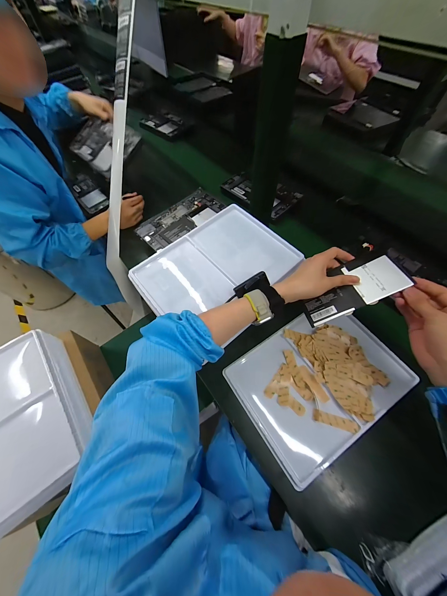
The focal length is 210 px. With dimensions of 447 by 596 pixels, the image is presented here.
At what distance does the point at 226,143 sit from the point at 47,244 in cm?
99.9

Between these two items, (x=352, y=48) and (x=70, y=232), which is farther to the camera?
(x=352, y=48)

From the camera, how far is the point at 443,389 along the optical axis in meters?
0.298

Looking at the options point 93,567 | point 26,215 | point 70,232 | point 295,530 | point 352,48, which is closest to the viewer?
point 93,567

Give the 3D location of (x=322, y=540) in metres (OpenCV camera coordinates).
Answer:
(0.160, 0.391, 0.346)

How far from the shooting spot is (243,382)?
46.3cm

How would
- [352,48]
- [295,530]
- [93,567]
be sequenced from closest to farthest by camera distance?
[93,567], [295,530], [352,48]

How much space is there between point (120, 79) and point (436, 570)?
1.058 meters

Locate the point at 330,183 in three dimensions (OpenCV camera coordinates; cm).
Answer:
(42.5, -45.5, 84.9)

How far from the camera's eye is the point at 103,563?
13.2 cm

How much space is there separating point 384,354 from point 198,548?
0.479 meters

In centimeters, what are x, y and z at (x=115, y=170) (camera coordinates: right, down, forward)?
(-29.1, -34.3, 57.7)

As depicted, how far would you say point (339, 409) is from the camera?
430mm

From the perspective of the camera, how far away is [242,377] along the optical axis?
46.8 cm

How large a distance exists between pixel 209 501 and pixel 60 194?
0.790m

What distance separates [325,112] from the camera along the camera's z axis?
104.2 centimetres

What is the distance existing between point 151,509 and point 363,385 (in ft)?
1.389

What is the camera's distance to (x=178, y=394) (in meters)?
0.279

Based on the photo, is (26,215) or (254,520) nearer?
(254,520)

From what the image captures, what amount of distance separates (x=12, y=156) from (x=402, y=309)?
885 millimetres

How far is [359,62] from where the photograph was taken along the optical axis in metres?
1.201

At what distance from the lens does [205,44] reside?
169.7 centimetres

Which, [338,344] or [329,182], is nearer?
[338,344]
